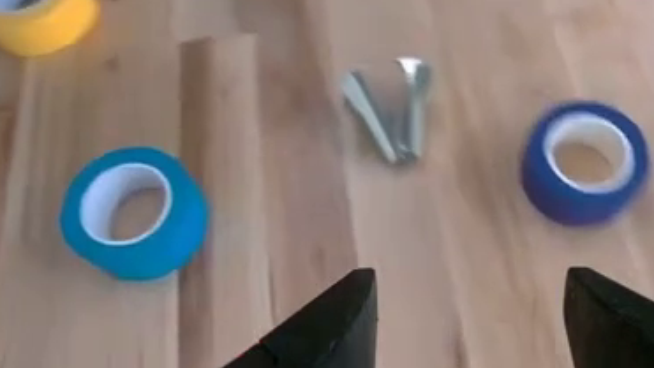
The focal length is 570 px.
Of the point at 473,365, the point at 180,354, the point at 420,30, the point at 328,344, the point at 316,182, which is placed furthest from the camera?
the point at 420,30

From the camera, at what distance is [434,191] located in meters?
0.30

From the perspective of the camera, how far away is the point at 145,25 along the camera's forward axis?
370 millimetres

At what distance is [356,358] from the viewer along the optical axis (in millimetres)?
86

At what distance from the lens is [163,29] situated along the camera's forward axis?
36.8 cm

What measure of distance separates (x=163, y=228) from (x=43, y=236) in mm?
76

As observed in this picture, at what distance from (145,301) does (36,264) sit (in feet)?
0.20

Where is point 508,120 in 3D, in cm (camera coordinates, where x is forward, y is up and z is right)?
(30.9, 3.6, 10.2)

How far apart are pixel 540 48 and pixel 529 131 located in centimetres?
5.9

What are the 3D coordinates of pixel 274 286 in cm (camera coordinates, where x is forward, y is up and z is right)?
(28.8, -5.1, -2.5)

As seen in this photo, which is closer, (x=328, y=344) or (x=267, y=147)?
(x=328, y=344)

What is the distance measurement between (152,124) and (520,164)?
0.20 meters

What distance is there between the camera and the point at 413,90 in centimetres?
29.9

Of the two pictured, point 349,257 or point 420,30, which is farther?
point 420,30

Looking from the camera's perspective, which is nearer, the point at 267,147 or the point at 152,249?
the point at 152,249

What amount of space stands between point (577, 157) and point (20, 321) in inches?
11.45

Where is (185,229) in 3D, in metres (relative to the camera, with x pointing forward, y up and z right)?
(0.291, -0.022, -0.066)

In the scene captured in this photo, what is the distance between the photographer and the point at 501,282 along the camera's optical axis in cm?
27.1

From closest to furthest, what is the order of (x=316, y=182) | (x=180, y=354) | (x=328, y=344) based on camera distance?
(x=328, y=344), (x=180, y=354), (x=316, y=182)

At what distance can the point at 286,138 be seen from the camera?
0.32 metres

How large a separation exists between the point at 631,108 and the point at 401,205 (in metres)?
0.14

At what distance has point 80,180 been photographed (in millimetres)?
299

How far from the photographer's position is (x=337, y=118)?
0.32 metres
